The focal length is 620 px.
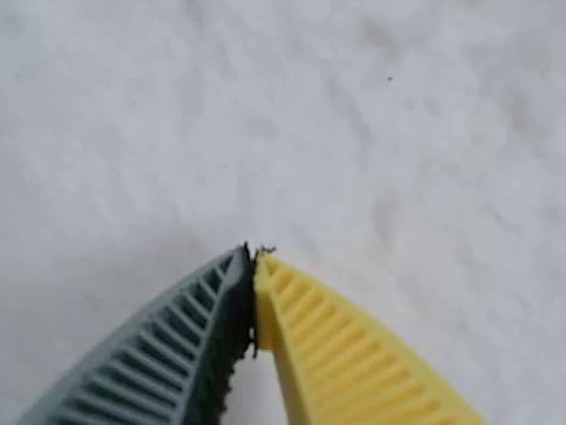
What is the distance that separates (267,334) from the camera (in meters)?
0.120

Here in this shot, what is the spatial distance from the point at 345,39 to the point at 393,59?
13 mm

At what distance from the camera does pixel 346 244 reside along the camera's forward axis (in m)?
0.140

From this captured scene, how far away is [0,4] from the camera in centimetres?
16.2

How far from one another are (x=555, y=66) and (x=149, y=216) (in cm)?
10.0

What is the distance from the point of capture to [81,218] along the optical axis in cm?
15.0

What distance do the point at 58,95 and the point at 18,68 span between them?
1.4cm

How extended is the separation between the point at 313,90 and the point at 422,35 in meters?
0.029

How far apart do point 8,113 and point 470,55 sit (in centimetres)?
11.4

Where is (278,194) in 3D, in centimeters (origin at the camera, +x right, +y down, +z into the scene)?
(-0.1, -0.4, 14.4)

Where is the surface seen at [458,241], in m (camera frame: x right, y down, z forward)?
(0.039, 0.006, 0.137)

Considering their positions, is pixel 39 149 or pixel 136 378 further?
pixel 39 149

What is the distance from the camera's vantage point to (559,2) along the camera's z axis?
14.0 cm

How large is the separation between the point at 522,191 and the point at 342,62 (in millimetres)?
50

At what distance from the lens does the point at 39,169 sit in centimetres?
15.3

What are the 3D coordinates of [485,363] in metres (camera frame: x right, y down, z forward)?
(0.043, 0.032, 0.134)

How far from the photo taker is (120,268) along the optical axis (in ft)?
0.482

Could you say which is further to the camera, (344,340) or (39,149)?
(39,149)

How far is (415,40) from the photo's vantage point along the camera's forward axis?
14.3cm

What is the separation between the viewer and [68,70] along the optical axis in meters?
0.155

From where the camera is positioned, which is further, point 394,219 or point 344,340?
point 394,219
